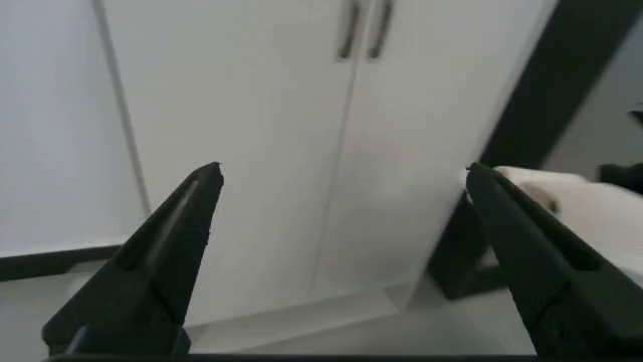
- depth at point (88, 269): 68 centimeters.
